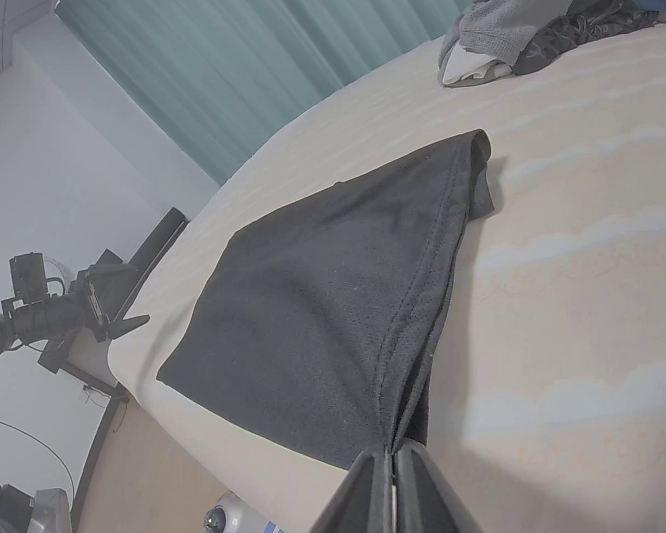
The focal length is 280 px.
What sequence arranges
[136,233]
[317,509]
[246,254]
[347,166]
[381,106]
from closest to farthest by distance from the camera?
[317,509], [246,254], [347,166], [381,106], [136,233]

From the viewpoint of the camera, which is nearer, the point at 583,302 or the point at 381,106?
the point at 583,302

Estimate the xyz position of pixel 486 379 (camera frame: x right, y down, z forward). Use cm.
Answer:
(5.8, 4.3, 9.4)

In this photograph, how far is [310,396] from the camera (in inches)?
5.22

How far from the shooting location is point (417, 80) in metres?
0.508

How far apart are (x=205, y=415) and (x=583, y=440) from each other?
248mm

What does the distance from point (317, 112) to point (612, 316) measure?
3.998 feet

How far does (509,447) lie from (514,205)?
0.427 ft

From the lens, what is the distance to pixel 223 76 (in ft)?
5.926

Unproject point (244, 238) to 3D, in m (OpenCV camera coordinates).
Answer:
(-0.102, -0.033, 0.330)

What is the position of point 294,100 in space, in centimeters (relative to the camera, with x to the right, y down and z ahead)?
(-28.3, -109.8, 180.1)

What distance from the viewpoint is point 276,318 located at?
0.188m

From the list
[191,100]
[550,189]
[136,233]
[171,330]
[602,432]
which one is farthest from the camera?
[136,233]

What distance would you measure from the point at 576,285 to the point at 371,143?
34.0 cm

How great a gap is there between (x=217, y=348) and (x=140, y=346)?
1.418 feet

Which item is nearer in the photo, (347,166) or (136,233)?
(347,166)

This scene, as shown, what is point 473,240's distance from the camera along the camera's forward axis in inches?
5.77

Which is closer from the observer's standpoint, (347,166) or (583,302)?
(583,302)

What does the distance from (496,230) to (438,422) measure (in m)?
0.106

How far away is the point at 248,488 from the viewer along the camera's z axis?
144 millimetres

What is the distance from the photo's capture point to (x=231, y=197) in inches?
34.72

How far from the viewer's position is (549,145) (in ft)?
0.514

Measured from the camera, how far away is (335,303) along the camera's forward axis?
153 millimetres
